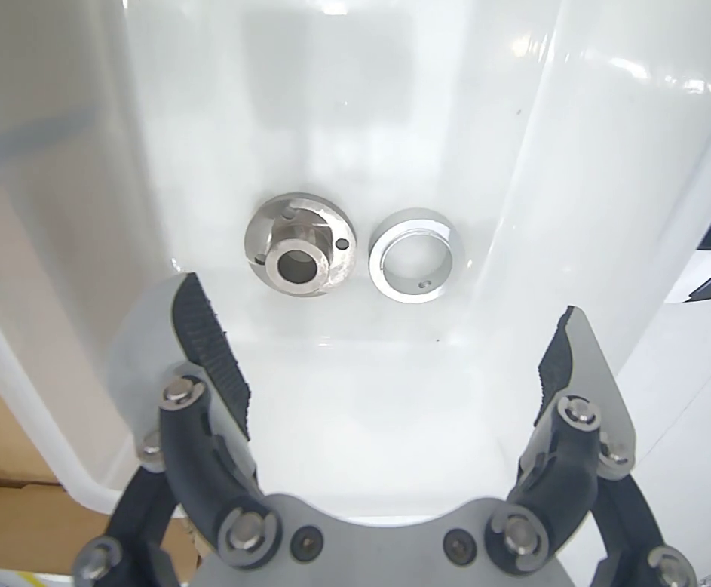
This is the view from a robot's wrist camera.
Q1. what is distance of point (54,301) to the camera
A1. 0.125 metres.

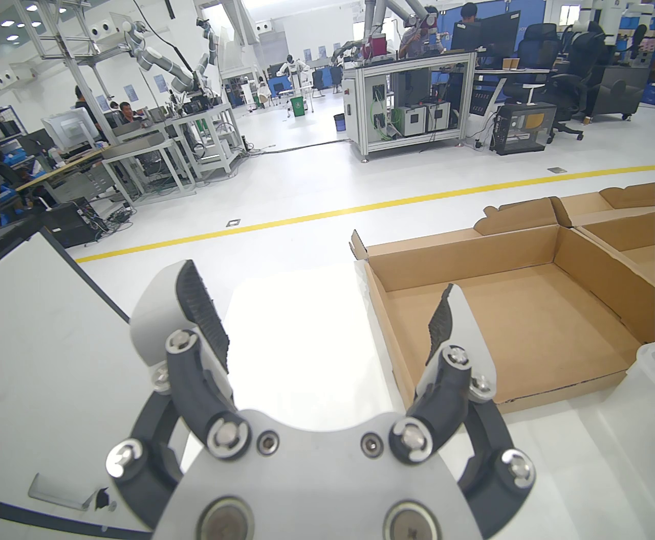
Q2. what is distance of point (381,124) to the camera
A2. 2.787 metres.

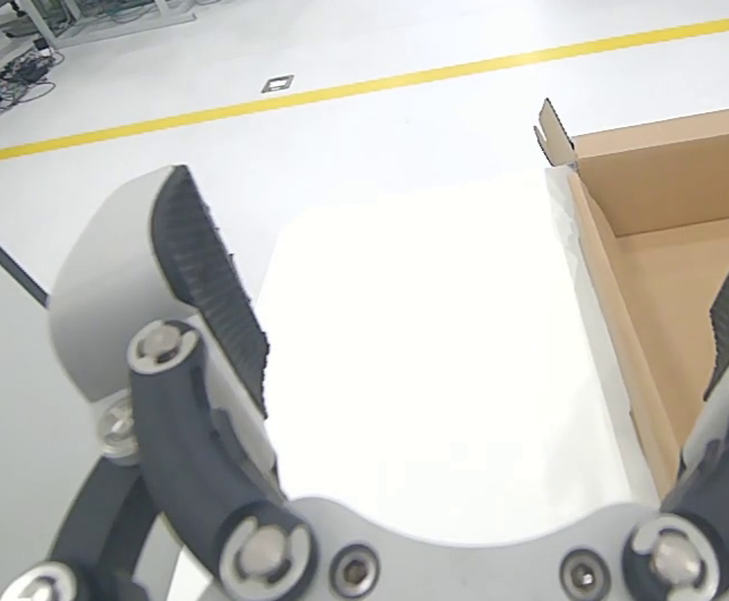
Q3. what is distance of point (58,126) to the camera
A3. 2.627 metres.

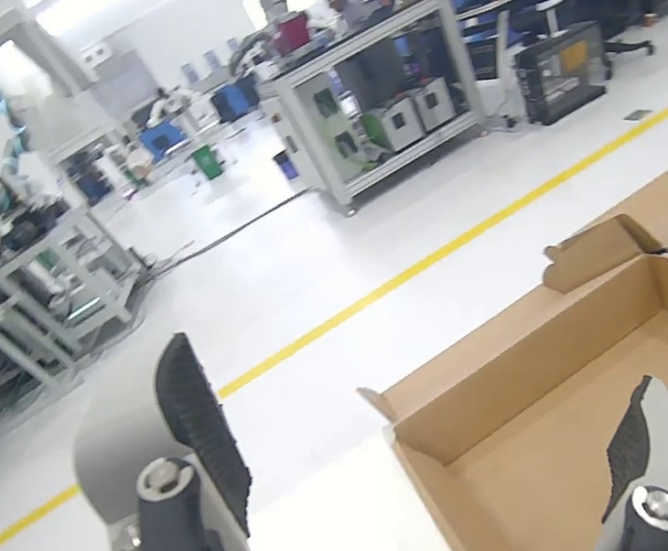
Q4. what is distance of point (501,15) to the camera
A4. 2.873 metres.

